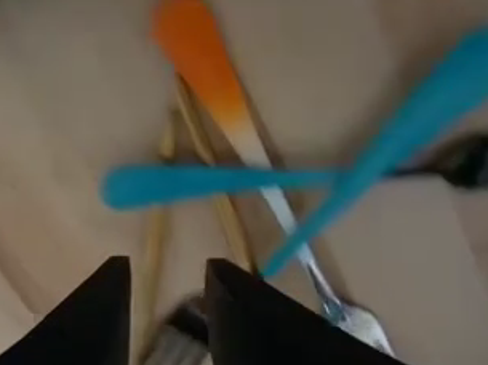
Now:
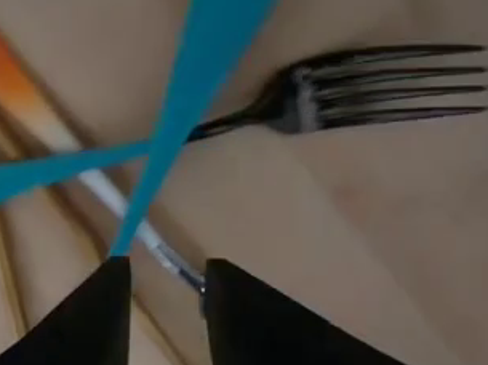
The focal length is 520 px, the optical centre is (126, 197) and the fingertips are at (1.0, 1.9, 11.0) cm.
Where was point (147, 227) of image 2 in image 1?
[305, 246]
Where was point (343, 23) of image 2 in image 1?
out of view
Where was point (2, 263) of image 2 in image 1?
[152, 252]
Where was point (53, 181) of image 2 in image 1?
[235, 191]
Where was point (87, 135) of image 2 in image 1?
[277, 155]
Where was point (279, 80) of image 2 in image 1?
[472, 145]
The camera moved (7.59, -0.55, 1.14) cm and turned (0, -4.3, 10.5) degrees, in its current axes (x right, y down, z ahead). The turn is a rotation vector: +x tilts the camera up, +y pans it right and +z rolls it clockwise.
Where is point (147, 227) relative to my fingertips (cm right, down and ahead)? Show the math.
Same point in image 1: (305, 246)
Lens distortion: small
Corrected for the turn = (305, 246) rotated by (0, 4.3, -10.5) degrees = (356, 209)
Disparity in x = 356 - 147 = 209 px
Pixels from centre = 356 - 126 = 230 px
Depth = (focal length * move right - pixels from centre * move ahead) / disparity = (520 * 7.59 - 230 * 1.14) / 209 = (3946.8 - 262.2) / 209 = 3684.6 / 209 = 17.6 cm
Right of the camera = (x - centre x) * depth / focal length = (147 - 126) * 17.6 / 520 = 0.7 cm
Down from the camera = (y - centre y) * depth / focal length = (227 - 197) * 17.6 / 520 = 1.0 cm
From the fingertips = (right, down, depth) - fingertips = (0.7, 1.0, 17.6) - (1.0, 1.9, 11.0) = (-0.3, -0.9, 6.6) cm
Would closing now pinch that exact spot? no
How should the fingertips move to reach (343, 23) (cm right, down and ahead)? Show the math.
Same point in image 1: out of view, so can't triangulate
Depth ~ 13.7 cm
Right of the camera = (x - centre x) * depth / focal length = (343 - 126) * 13.7 / 520 = 5.7 cm
Down from the camera = (y - centre y) * depth / focal length = (23 - 197) * 13.7 / 520 = -4.6 cm
From the fingertips = (right, down, depth) - fingertips = (5.7, -4.6, 13.7) - (1.0, 1.9, 11.0) = (4.7, -6.5, 2.7) cm
Would closing now pinch that exact spot? no
